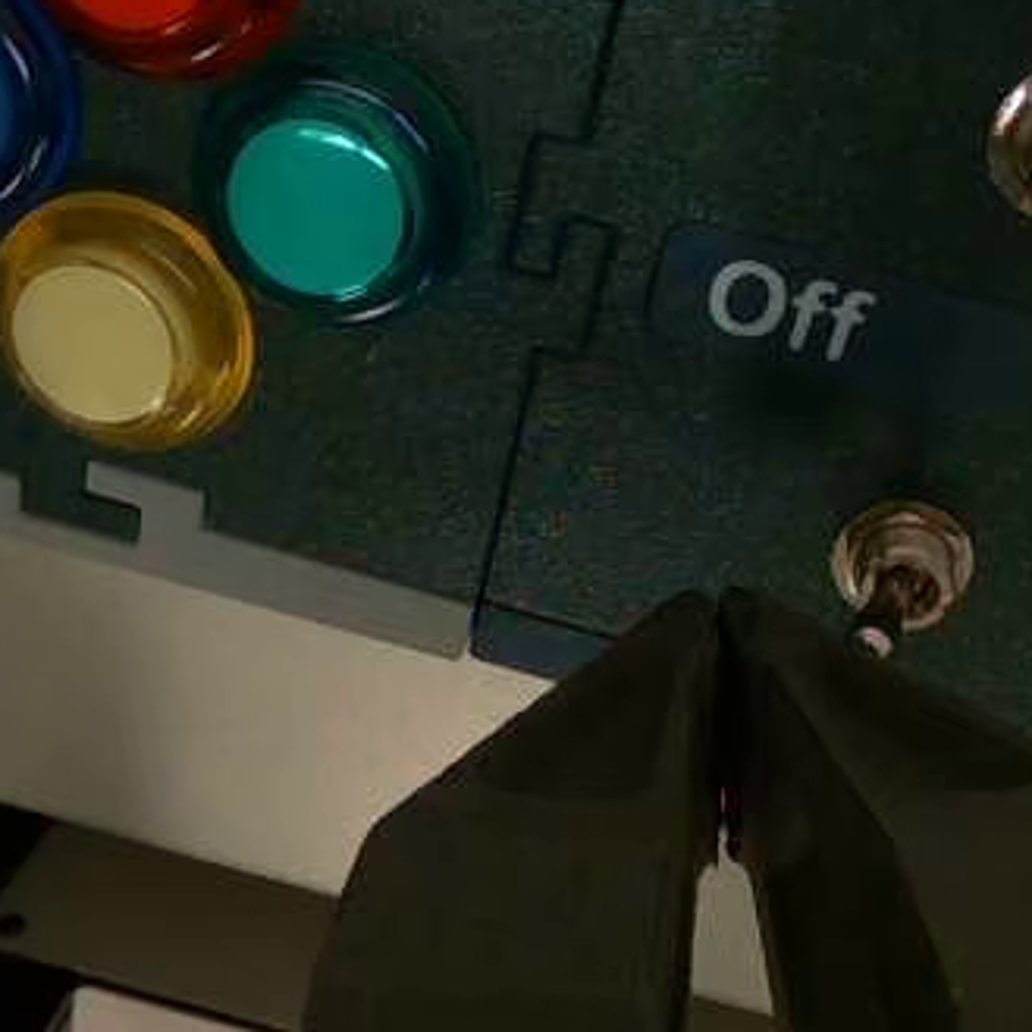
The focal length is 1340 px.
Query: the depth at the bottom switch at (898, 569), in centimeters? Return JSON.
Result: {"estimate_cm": 16.2}
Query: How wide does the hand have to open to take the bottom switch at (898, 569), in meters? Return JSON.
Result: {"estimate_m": 0.017}
